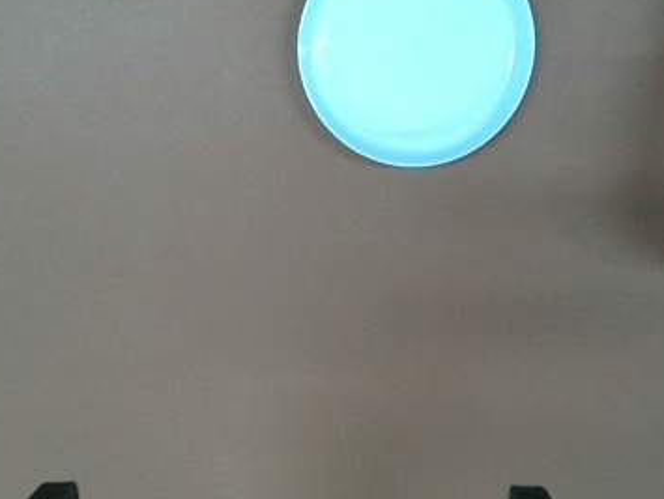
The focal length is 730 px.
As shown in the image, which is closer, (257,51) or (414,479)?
(257,51)

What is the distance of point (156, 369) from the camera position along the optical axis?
25.53 inches

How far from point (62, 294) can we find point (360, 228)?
0.27m

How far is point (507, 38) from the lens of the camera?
574 millimetres

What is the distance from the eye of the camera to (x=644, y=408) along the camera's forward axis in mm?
647

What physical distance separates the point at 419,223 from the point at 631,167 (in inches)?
7.17

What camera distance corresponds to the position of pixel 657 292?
62.4cm

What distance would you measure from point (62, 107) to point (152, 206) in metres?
0.11

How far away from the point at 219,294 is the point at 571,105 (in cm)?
33.6

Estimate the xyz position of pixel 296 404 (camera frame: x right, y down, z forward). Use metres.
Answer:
(-0.032, 0.140, 0.653)

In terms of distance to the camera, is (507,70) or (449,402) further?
(449,402)

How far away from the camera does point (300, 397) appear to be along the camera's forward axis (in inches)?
25.66

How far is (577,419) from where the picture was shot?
0.65 meters

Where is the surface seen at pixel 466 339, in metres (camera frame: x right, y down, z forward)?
(0.118, 0.079, 0.637)

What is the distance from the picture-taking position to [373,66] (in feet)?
1.92

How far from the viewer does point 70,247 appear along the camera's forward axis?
627mm

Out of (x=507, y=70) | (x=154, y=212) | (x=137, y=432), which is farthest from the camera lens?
(x=137, y=432)

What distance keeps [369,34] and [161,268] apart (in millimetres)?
263

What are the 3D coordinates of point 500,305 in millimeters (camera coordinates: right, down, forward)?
(147, 49, 630)

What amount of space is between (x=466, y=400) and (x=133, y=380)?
29.9cm

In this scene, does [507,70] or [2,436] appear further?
[2,436]

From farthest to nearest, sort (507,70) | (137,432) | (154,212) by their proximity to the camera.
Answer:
1. (137,432)
2. (154,212)
3. (507,70)

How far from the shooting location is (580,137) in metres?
0.60
